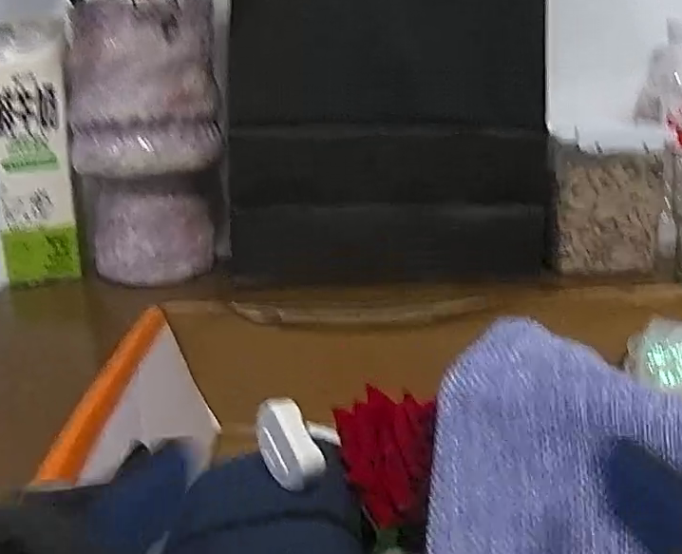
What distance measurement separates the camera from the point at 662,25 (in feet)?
1.969

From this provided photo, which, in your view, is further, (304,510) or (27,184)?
(27,184)

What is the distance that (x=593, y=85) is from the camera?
0.623 meters

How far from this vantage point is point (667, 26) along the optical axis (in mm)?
575

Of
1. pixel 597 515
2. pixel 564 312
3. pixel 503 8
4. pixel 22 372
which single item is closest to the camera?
pixel 597 515

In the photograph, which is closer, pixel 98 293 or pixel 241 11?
pixel 241 11

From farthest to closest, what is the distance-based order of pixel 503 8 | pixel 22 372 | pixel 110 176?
pixel 110 176
pixel 503 8
pixel 22 372

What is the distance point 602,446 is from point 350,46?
0.420 metres

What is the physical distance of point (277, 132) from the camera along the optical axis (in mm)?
544

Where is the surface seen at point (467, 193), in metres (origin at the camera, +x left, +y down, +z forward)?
(-0.099, -0.065, 0.546)

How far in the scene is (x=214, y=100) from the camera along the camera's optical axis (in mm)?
565

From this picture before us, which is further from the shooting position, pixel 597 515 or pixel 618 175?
pixel 618 175

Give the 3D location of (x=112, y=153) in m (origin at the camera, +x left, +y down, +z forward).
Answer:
(0.182, -0.097, 0.538)

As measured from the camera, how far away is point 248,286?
0.570 meters

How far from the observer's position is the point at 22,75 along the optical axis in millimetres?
549

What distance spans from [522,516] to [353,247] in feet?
1.290

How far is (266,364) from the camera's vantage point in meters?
0.329

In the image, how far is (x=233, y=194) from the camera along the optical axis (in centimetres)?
55.7

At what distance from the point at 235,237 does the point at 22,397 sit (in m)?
0.229

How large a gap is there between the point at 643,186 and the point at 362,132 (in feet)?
0.772

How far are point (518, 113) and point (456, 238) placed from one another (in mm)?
110

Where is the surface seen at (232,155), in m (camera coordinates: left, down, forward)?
(0.086, -0.095, 0.549)

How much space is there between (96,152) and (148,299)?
0.412ft
